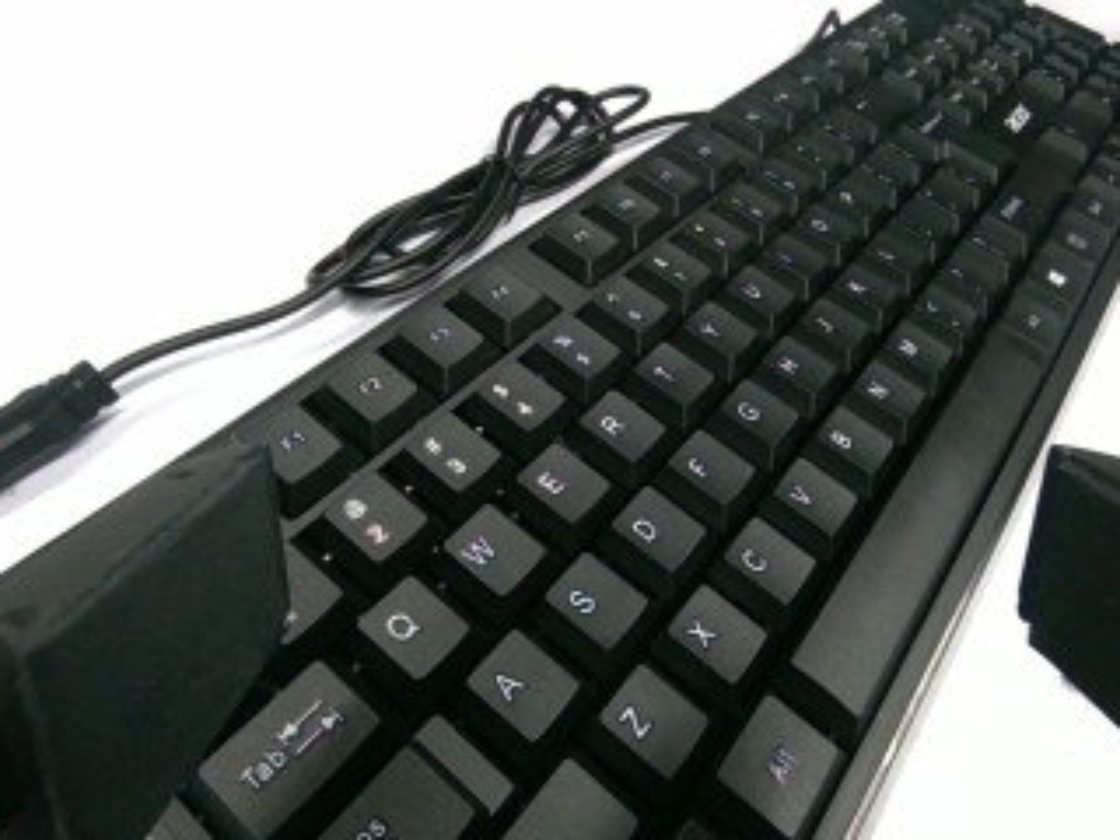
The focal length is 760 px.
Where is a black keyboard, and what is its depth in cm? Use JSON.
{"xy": [652, 463], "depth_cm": 15.4}
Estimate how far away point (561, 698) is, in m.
0.120
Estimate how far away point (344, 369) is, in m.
0.152
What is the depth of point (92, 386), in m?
0.155
